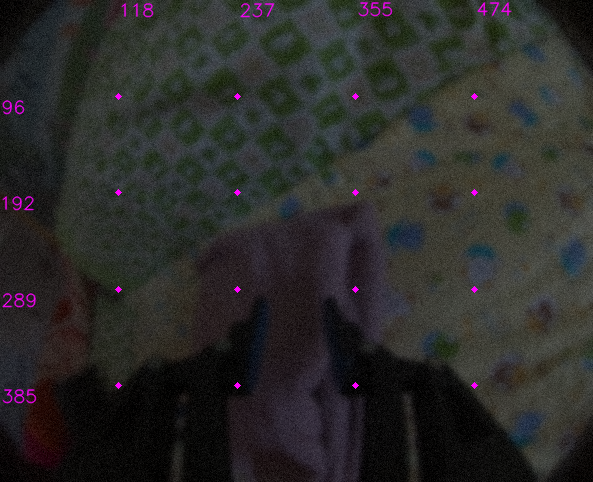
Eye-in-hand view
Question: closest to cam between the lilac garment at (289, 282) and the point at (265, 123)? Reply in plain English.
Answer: Comparing the lilac garment at (289, 282) with the point at (265, 123), the nearer to the camera is the lilac garment at (289, 282).

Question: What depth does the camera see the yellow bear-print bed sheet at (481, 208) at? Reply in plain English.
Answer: The distance between the lens and the yellow bear-print bed sheet at (481, 208) is 13.5 centimetres.

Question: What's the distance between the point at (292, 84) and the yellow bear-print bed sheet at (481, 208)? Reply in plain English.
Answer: The distance of the point at (292, 84) from the yellow bear-print bed sheet at (481, 208) is about 21.1 centimetres.

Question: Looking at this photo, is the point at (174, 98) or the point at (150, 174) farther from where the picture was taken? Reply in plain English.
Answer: Between the point at (150, 174) and the point at (174, 98), the one that lies farther from the camera is the point at (150, 174).

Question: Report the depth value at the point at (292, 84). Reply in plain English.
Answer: In this image, the depth of the point at (292, 84) is roughly 19.2 centimetres.

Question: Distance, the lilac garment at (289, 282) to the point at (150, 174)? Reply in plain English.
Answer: distance from the lilac garment at (289, 282) to the point at (150, 174) is roughly 27.4 centimetres

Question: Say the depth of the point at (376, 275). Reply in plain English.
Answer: Looking through the camera, the point at (376, 275) is about 17.2 centimetres away.

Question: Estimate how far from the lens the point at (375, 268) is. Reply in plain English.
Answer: The photo places the point at (375, 268) at a depth of 17.3 centimetres.

